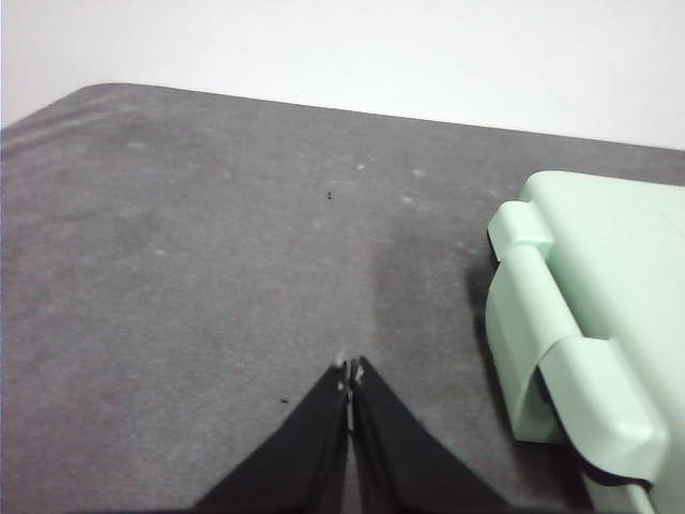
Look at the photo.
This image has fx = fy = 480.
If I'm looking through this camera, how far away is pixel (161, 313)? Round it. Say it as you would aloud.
Thirty centimetres
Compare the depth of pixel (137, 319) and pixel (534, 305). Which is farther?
Pixel (137, 319)
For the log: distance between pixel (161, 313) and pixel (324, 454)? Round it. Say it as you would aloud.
Twenty-four centimetres
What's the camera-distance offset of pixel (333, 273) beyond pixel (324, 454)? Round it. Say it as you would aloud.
Twenty-seven centimetres
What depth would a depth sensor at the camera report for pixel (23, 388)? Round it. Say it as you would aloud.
Twenty-four centimetres
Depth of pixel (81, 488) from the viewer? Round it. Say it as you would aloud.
Twenty centimetres
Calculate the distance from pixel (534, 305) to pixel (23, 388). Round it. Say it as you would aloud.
Twenty-five centimetres
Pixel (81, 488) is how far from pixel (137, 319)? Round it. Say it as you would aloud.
Eleven centimetres
